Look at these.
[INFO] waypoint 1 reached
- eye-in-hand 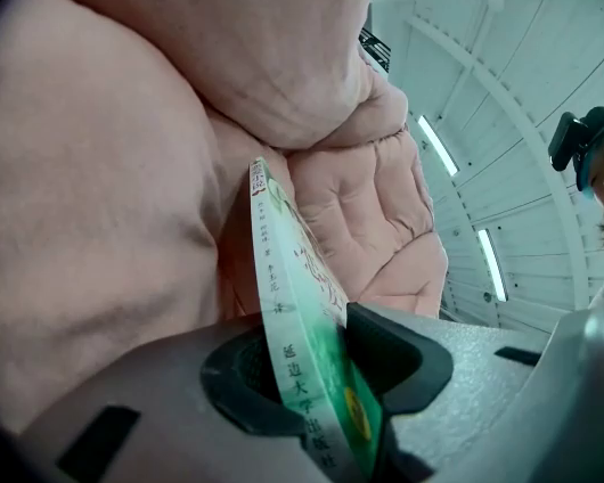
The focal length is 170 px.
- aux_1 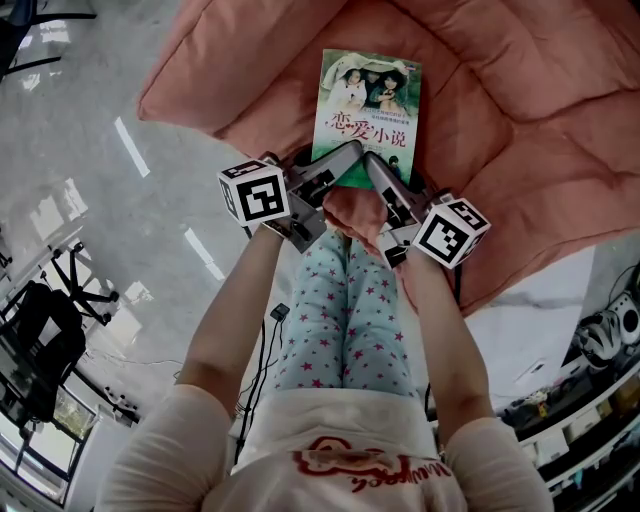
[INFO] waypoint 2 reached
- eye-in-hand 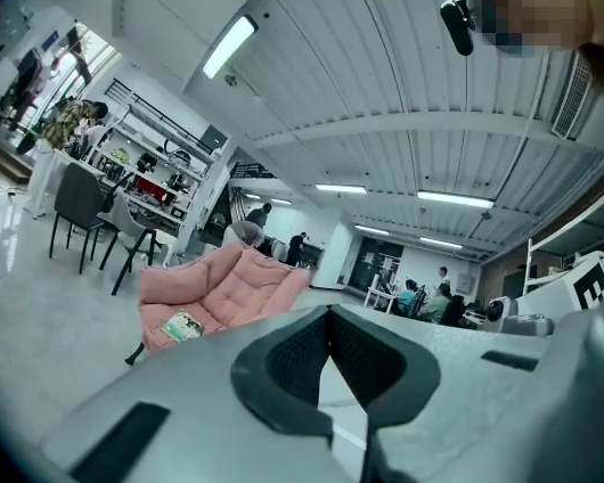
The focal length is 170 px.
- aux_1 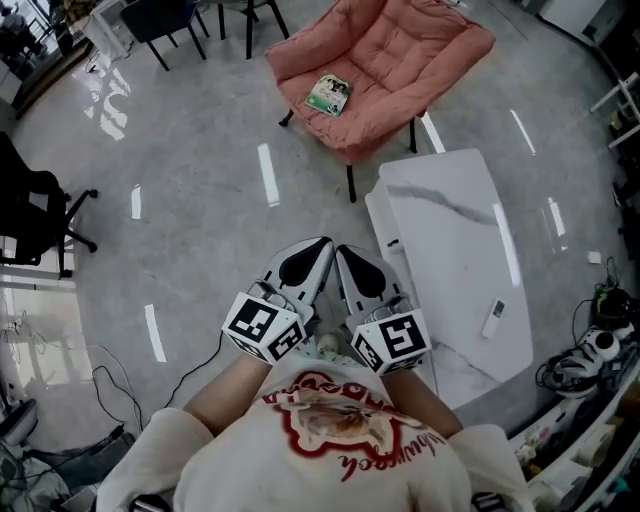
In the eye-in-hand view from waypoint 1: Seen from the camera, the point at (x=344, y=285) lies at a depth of 37.7 cm.
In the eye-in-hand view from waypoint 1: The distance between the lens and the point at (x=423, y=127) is 210.0 cm.
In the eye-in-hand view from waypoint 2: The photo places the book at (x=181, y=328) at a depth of 66.6 cm.
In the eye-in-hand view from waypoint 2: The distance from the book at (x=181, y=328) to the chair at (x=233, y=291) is 38.7 cm.
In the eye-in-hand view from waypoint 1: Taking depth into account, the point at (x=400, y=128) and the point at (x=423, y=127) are 289.1 cm apart.
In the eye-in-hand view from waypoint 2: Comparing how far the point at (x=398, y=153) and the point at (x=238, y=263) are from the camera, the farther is the point at (x=398, y=153).
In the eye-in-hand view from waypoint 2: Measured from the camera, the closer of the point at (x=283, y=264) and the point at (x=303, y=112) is the point at (x=283, y=264).
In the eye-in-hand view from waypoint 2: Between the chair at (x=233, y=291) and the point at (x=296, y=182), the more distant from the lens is the point at (x=296, y=182).
